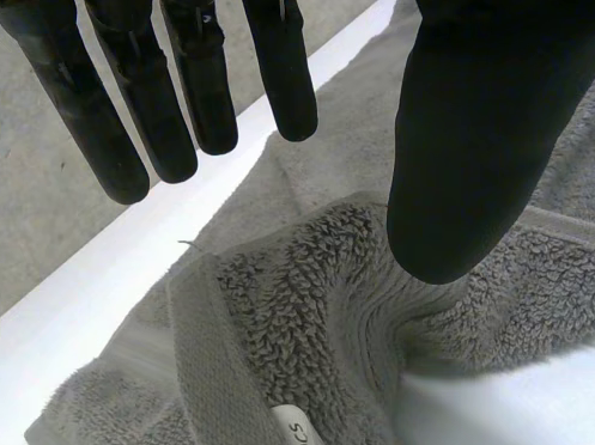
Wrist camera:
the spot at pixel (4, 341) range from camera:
52.3 cm
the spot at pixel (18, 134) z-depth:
57.0 cm
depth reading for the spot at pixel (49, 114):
58.5 cm
